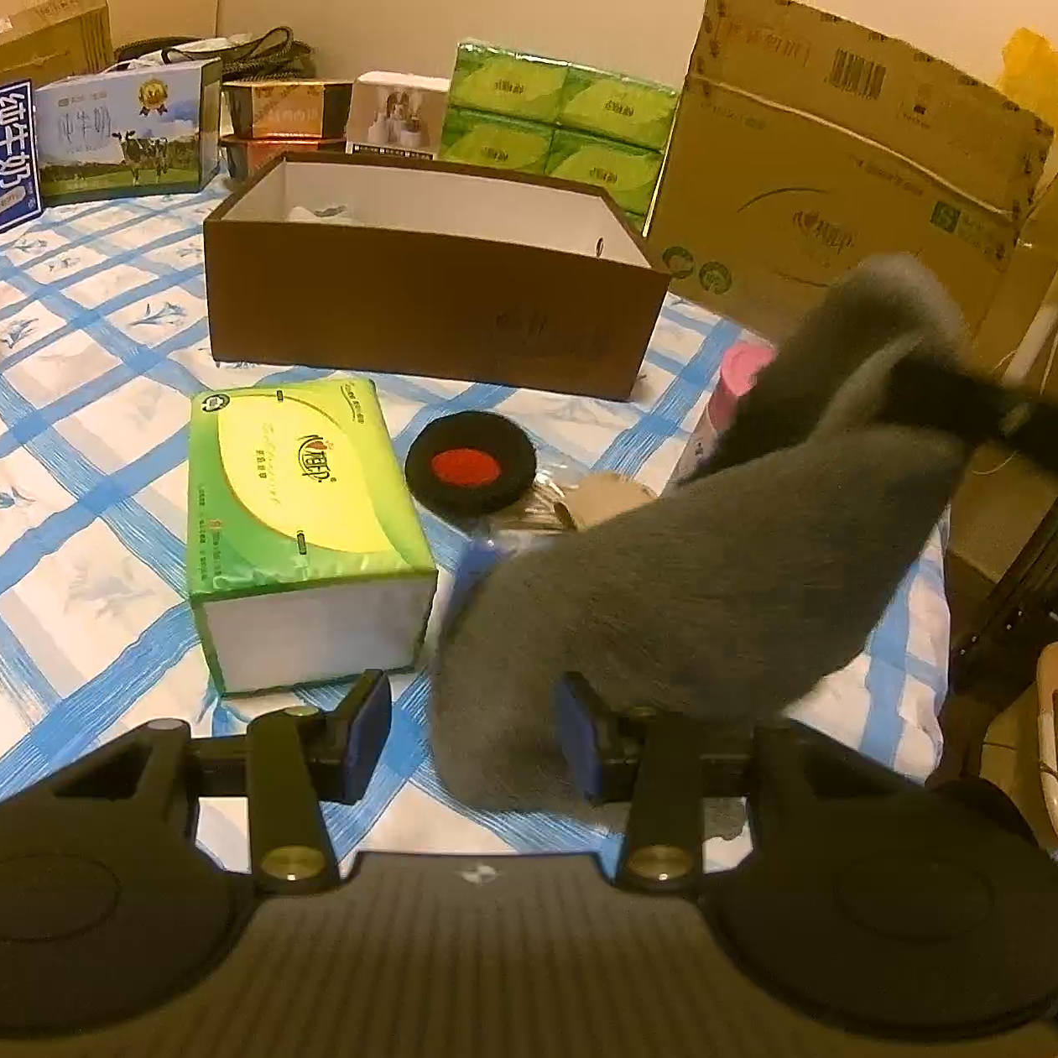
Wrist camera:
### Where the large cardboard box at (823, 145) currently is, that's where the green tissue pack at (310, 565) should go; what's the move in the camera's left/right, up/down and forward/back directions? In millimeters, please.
Right by 420 millimetres / up by 412 millimetres / forward by 255 millimetres.

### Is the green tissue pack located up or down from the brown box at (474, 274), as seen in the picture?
Down.

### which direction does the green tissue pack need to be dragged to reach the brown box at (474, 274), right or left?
Right.

